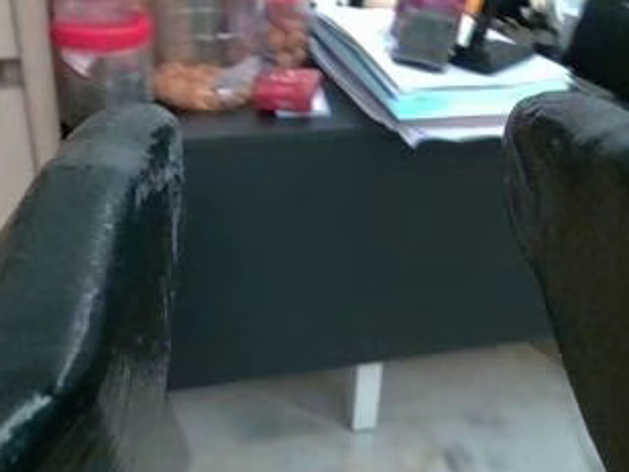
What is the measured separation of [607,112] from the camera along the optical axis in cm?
8.1

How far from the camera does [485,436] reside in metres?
1.279

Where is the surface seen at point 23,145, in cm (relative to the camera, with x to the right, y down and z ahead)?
(-23.2, -7.3, 64.4)

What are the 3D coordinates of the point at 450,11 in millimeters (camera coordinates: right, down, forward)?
(155, -260, 953)

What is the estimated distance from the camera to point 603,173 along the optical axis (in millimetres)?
75

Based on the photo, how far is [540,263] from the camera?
95mm

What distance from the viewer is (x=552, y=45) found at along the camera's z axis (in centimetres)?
114.7

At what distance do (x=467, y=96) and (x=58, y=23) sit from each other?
0.440m

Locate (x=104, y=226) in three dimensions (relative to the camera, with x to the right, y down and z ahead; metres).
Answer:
(-0.017, -0.001, 0.065)

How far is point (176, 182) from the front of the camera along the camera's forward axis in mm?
87

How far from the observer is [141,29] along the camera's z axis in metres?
0.855

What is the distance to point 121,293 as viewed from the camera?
2.44 inches

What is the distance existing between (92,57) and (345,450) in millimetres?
695

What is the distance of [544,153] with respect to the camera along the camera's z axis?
8.9 cm
